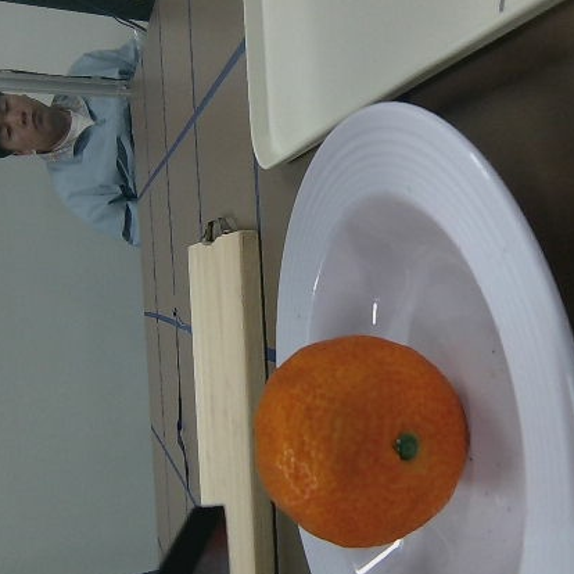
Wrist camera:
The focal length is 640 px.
How far to the side of the end effector does the orange at (359, 423) lie, in metres?
Answer:
left by 0.016 m
How much higher or lower than the tool line is the white round plate at (412, 248), as seen by the wrist camera, in metres?
Answer:
up by 0.064 m
Given the gripper's current pointing direction, how far ahead of the fingertips is the white round plate at (412, 248), in metres?
Answer:
about 0.083 m
How far forward is the orange at (359, 423), measured from the fingertips along where the gripper points, in metres?
Answer:
about 0.036 m
Does the hand have to go higher or lower in its camera image to point at the orange at (359, 423)?
Answer:
up
